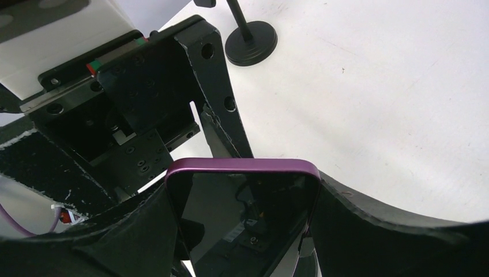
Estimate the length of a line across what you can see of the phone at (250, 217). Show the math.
Actual size ≈ 6.3 cm
Edge pixels: (176, 217), (310, 217)
Size in the image = 310 - 176 = 134 px
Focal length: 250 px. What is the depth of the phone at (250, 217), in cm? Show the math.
Depth = focal length * actual size / size in the image = 250 * 6.3 / 134 = 11.8 cm
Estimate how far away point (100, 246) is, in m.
0.063
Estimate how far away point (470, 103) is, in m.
0.329
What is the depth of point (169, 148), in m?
0.179
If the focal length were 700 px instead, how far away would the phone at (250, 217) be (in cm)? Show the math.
Depth = focal length * actual size / size in the image = 700 * 6.3 / 134 = 32.9 cm
